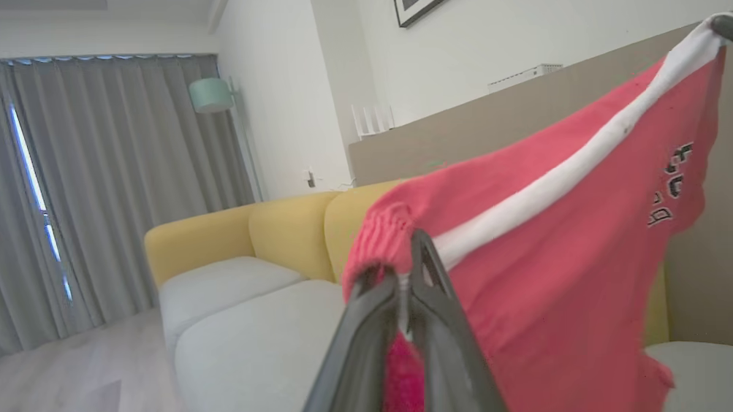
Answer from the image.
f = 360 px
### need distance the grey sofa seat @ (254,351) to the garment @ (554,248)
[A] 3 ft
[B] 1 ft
A

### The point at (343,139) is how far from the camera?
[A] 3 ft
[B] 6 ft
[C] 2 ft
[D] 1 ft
B

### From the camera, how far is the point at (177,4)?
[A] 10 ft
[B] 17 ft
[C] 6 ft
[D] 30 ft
A

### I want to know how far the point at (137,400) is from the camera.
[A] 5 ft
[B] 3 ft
A

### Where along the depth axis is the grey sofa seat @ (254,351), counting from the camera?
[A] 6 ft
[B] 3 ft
B

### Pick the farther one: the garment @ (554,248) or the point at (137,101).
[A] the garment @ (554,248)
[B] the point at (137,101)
B

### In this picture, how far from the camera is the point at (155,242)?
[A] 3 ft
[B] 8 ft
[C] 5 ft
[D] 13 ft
B

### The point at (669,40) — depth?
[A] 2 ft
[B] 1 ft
A

